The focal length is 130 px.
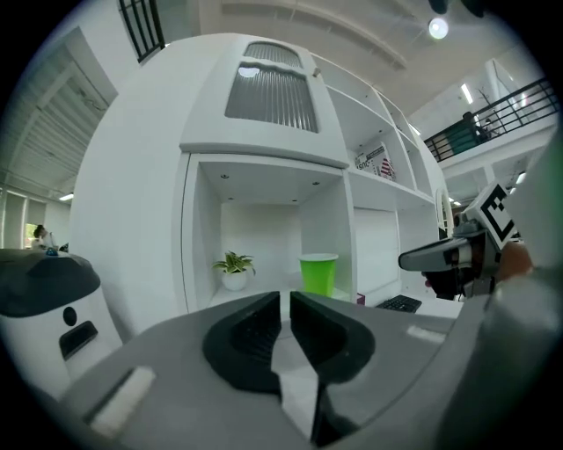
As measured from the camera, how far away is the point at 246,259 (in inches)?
11.35

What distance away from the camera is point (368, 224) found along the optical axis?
597 mm

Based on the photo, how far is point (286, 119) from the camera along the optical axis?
0.204m

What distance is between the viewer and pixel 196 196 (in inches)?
6.62

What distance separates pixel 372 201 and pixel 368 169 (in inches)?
6.91

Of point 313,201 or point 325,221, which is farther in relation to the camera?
point 313,201

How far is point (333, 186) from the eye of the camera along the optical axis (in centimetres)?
26.4

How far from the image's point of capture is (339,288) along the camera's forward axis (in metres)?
0.243

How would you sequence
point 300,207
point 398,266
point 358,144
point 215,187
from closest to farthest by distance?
point 215,187, point 300,207, point 358,144, point 398,266

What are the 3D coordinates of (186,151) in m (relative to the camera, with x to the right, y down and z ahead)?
(-0.144, -0.111, 0.157)

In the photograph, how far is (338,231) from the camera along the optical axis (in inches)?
10.05

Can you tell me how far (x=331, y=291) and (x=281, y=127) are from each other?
293 millimetres

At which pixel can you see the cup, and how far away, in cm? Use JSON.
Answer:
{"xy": [318, 274], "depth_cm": 20.1}

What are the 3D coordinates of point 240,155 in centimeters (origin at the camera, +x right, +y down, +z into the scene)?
(-6.4, -10.8, 18.3)

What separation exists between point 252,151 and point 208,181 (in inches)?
4.06

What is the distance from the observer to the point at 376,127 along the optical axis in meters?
0.412

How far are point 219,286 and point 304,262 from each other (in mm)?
200

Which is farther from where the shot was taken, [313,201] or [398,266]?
[398,266]
